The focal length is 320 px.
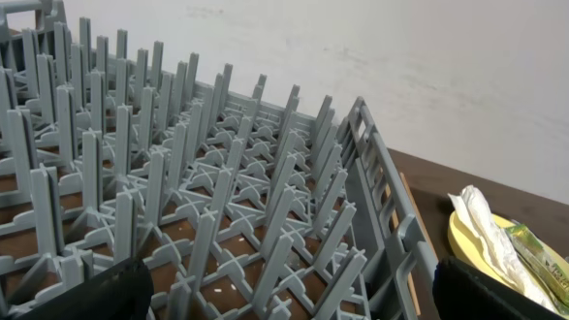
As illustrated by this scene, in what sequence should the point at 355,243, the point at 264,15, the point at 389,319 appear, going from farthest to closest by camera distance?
1. the point at 264,15
2. the point at 355,243
3. the point at 389,319

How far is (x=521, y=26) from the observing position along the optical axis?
0.51m

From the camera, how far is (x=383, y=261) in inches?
11.14

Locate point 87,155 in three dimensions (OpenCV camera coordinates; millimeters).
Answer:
(-154, -3, 247)

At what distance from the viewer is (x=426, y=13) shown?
1.686ft

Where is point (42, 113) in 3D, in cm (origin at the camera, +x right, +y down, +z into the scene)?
(-27.4, -5.2, 35.7)

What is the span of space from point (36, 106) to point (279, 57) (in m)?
0.36

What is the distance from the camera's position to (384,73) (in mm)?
563

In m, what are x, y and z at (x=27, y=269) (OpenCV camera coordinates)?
(-0.181, 0.077, 0.221)

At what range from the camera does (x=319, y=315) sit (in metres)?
0.25

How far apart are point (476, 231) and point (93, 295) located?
0.48 metres

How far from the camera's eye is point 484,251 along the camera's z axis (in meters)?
0.41

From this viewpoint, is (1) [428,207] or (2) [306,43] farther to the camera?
(2) [306,43]

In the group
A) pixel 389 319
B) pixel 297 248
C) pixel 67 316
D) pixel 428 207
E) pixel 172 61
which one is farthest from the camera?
pixel 172 61

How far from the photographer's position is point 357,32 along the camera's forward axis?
53.4cm

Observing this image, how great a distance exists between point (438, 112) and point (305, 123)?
0.26m

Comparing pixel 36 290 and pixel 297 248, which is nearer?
pixel 36 290

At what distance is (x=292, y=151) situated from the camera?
13.96 inches

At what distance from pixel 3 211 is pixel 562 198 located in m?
0.92

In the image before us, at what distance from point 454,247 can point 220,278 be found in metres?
0.30

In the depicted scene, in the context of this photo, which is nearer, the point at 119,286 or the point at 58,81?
the point at 119,286

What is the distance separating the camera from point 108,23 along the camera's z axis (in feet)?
1.81

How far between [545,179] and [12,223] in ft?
2.80
